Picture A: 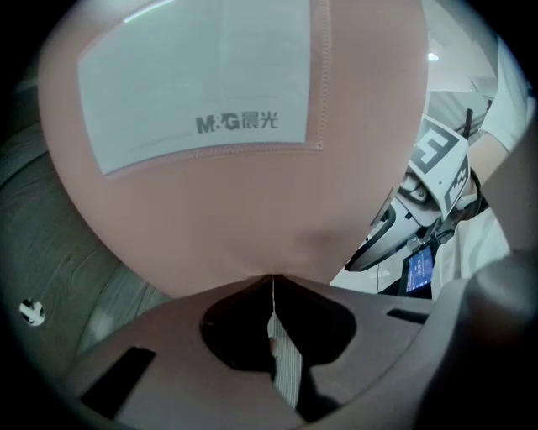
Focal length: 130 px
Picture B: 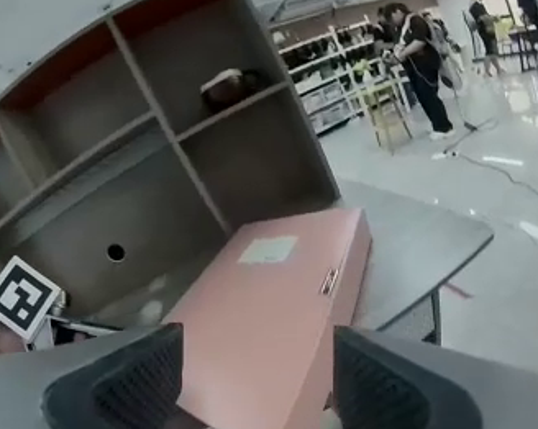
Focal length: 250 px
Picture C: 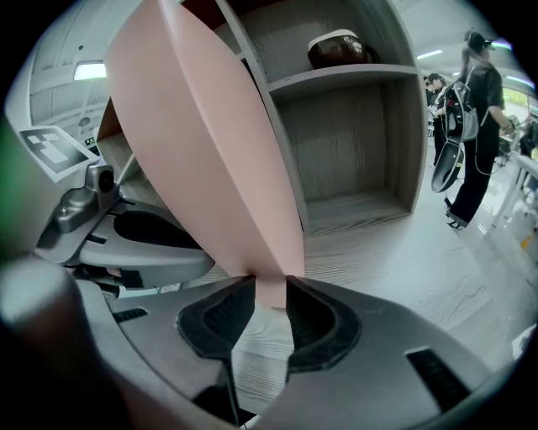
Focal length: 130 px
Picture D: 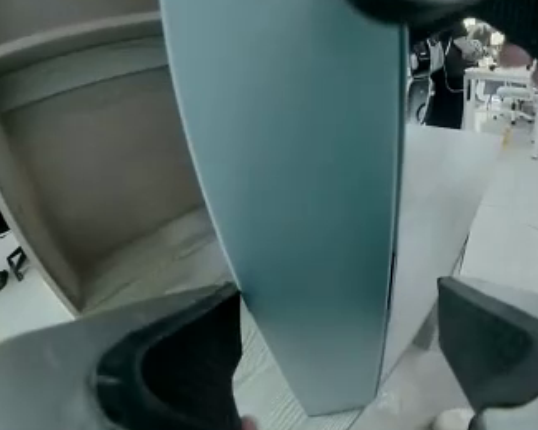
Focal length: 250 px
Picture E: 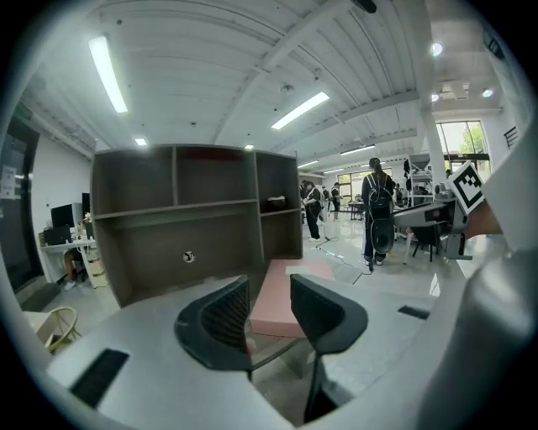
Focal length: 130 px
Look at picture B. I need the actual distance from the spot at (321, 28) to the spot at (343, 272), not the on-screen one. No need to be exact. 581 cm.
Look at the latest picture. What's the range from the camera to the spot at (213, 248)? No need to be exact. 56 cm.
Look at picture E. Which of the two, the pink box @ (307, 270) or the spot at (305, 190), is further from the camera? The spot at (305, 190).
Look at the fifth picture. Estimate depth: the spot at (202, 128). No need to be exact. 242 cm.
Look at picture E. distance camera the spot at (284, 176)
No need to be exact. 74 cm.
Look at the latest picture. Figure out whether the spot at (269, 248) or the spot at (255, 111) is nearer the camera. The spot at (269, 248).
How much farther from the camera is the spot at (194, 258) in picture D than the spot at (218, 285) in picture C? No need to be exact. 32 cm.
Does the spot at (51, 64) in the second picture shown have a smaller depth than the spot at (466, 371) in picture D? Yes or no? No.
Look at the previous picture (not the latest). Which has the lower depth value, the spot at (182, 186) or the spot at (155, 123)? The spot at (155, 123).
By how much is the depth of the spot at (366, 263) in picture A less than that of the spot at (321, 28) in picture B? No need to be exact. 427 cm.
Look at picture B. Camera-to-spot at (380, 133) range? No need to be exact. 334 cm.
